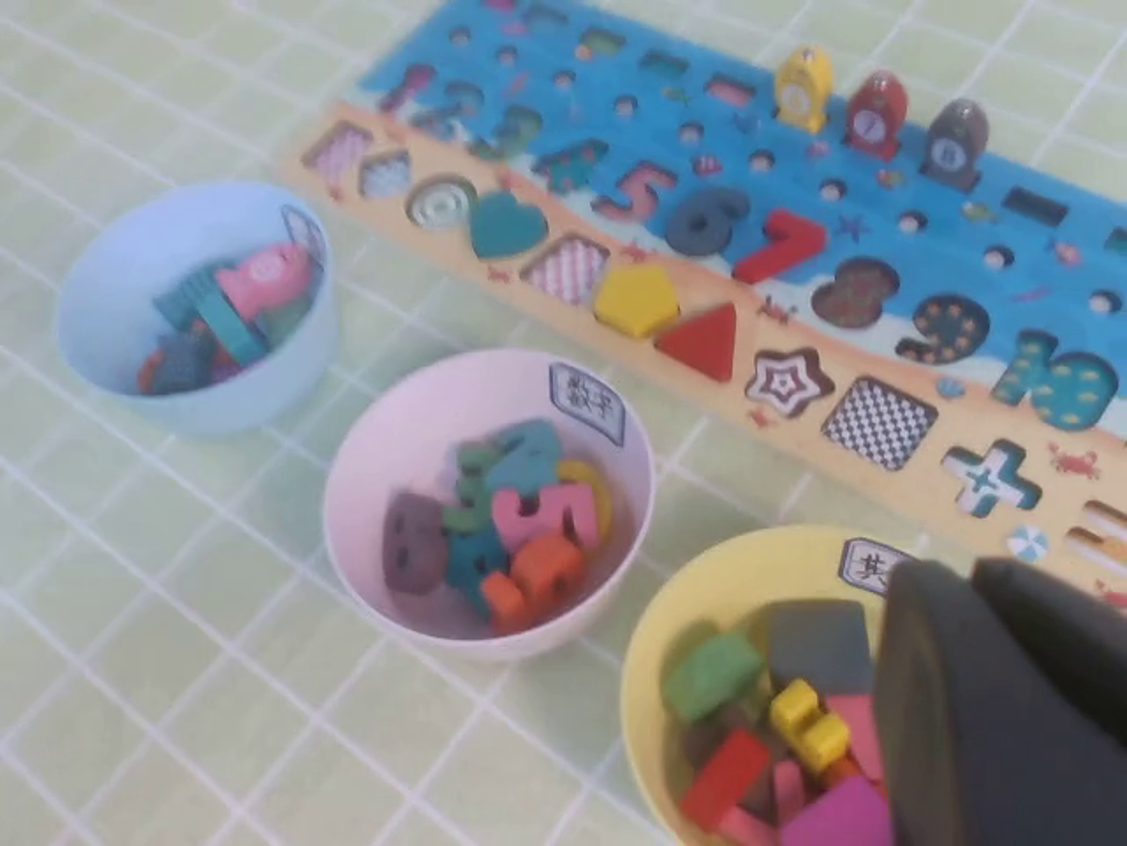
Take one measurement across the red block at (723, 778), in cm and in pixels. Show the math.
Physical span ≈ 1.5 cm
Edge pixels: (705, 763), (744, 795)
Apparent span = √((744 - 705)² + (795 - 763)²) = 50 px
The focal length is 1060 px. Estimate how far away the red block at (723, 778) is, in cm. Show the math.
Depth = focal length × physical span / apparent span = 1060 × 1.5 / 50 = 31.8 cm
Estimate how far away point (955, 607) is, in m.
0.100
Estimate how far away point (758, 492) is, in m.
0.414
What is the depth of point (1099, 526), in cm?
38.4
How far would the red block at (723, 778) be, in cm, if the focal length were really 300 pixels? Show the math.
Depth = focal length × physical span / apparent span = 300 × 1.5 / 50 = 9.0 cm
